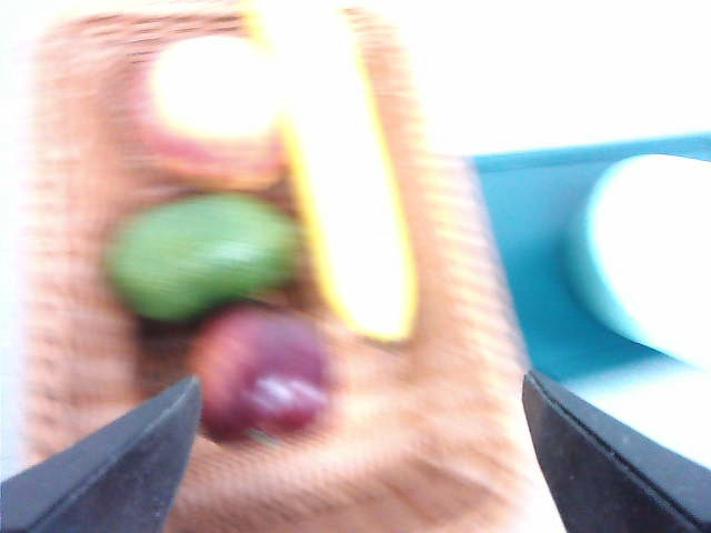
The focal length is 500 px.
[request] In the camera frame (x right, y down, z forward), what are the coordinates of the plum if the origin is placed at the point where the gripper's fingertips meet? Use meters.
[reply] (-0.041, 0.013, 0.081)
